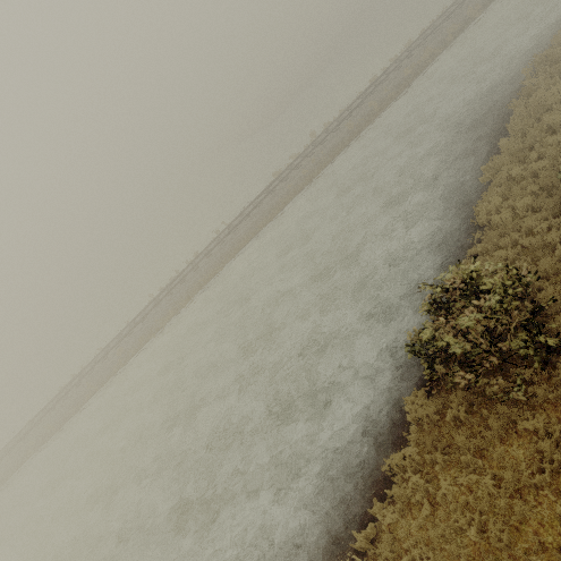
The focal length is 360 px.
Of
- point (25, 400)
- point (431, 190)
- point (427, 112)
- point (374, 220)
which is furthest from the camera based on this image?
point (25, 400)

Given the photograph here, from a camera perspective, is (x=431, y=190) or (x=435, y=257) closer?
(x=435, y=257)

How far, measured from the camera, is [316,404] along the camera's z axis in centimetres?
1211

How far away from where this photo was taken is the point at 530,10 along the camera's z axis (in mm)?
22612

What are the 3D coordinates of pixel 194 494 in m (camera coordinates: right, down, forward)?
(-3.15, 7.84, 13.01)

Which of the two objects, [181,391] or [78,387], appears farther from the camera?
[78,387]

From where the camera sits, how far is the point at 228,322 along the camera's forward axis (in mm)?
20797

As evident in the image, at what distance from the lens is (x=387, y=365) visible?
36.8 ft

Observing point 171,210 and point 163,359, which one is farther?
point 171,210

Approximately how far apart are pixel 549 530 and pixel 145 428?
57.5 feet

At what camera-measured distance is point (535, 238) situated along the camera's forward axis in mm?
10148

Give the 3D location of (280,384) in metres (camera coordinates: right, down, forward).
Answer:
(0.00, 4.09, 14.03)

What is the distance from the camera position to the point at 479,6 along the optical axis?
2798 centimetres

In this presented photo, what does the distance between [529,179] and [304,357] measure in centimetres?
992

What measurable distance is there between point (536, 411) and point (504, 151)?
1012 cm

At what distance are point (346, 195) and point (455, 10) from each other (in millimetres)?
21208

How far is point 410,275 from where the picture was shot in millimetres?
13309

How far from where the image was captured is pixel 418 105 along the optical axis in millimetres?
23804

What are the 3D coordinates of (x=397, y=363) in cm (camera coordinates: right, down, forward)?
(356, 254, 1098)

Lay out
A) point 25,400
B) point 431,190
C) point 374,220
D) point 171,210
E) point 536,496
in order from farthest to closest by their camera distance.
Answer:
point 171,210, point 25,400, point 374,220, point 431,190, point 536,496
